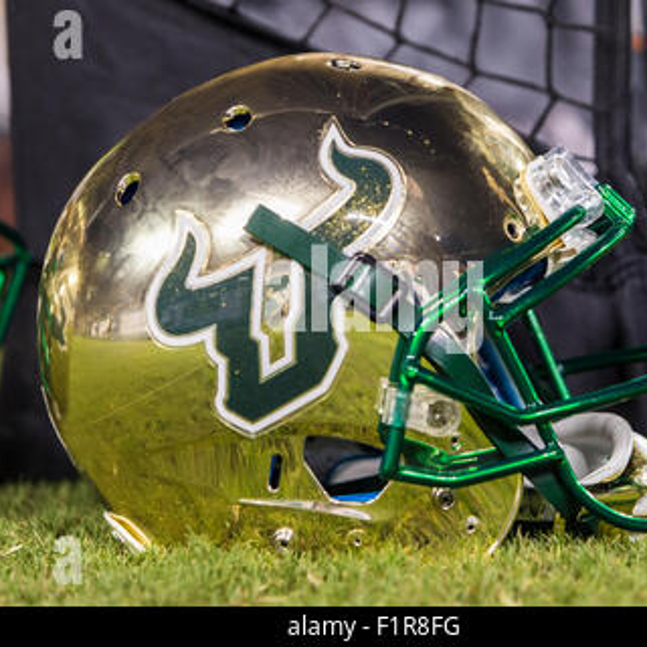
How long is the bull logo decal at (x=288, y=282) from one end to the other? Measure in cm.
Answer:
14.8
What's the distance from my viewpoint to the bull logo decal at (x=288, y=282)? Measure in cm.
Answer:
79.0
